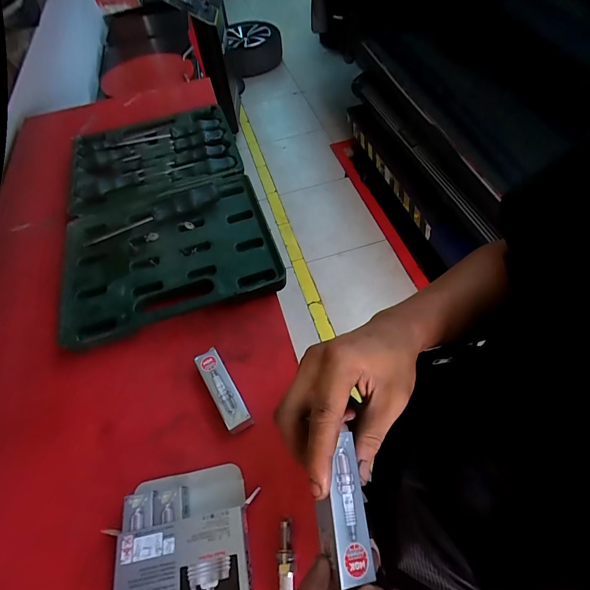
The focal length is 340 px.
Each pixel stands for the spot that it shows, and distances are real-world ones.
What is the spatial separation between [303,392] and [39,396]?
317 millimetres

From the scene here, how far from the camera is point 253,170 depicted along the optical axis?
2297mm

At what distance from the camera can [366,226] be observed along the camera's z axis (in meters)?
2.039

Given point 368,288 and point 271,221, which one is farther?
point 271,221

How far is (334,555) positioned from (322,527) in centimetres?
1.7

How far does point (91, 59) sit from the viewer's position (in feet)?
4.240

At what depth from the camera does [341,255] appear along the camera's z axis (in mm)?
1984

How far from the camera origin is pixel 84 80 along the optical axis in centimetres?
123.3

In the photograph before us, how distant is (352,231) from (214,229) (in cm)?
165.6

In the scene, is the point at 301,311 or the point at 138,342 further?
the point at 301,311

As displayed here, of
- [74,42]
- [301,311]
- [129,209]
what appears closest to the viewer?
[129,209]

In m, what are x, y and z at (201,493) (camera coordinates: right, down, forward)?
(-0.085, 0.180, 0.311)

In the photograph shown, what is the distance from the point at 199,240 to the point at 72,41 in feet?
4.105

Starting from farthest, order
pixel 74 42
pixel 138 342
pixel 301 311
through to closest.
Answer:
pixel 301 311, pixel 74 42, pixel 138 342

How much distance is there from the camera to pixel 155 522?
284 mm

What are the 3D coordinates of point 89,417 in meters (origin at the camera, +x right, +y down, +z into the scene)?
(-0.217, 0.128, 0.359)

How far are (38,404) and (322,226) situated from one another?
1.838 metres

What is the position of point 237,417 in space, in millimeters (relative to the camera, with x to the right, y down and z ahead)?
(-56, 118, 328)

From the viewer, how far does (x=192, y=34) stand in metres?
1.797

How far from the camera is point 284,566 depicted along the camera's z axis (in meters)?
0.269

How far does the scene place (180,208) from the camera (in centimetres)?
46.4

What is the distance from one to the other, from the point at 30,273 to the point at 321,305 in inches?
54.86
